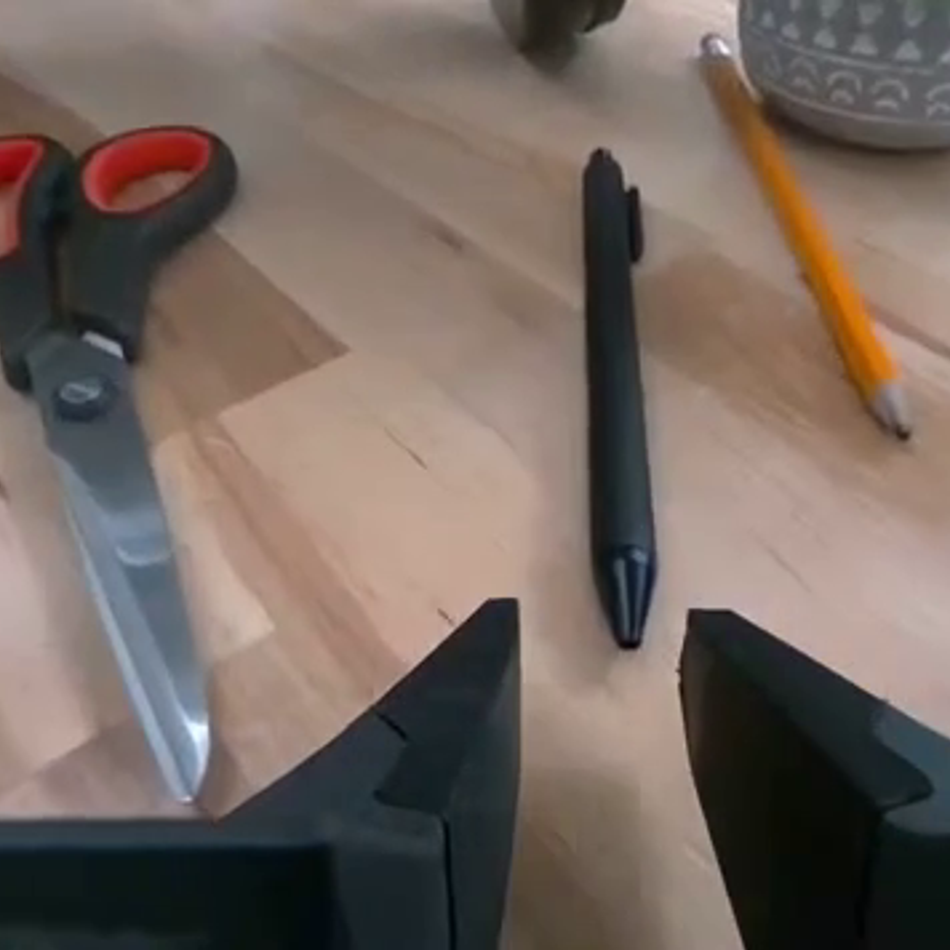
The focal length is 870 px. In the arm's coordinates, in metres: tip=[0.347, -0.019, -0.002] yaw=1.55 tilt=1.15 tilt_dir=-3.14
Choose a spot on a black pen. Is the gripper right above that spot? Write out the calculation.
Black pen: at (612, 401)
Going straight down, the gripper lands at: (614, 682)
Gap right in the picture: about 0.003 m
Gap up in the picture: about 0.052 m
Picture right, in the arm's axes = (cos(yaw), sin(yaw)) = (cos(1.55), sin(1.55)) = (0.021, 1.000)
Picture up, in the arm's axes = (-sin(yaw), cos(yaw)) = (-1.000, 0.021)
Move = gap right * picture right + gap up * picture up = 0.003 * (0.021, 1.000) + 0.052 * (-1.000, 0.021) = (-0.052, 0.004) m
Goal = tip + move = (0.347, -0.019) + (-0.052, 0.004) = (0.295, -0.015) m
Distance to move = sqrt((-0.052)^2 + 0.004^2) = 0.052 m
Lined up (within 0.02 m)? 0.052 >= 0.02, so no
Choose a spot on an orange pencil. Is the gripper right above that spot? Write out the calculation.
Orange pencil: at (807, 241)
Going straight down, the gripper lands at: (614, 682)
Gap right in the picture: about 0.050 m
Gap up in the picture: about 0.110 m
Picture right, in the arm's axes = (cos(yaw), sin(yaw)) = (cos(1.55), sin(1.55)) = (0.021, 1.000)
Picture up, in the arm's axes = (-sin(yaw), cos(yaw)) = (-1.000, 0.021)
Move = gap right * picture right + gap up * picture up = 0.050 * (0.021, 1.000) + 0.110 * (-1.000, 0.021) = (-0.109, 0.052) m
Goal = tip + move = (0.347, -0.019) + (-0.109, 0.052) = (0.238, 0.033) m
Distance to move = sqrt((-0.109)^2 + 0.052^2) = 0.121 m
Lined up (within 0.02 m)? 0.121 >= 0.02, so no
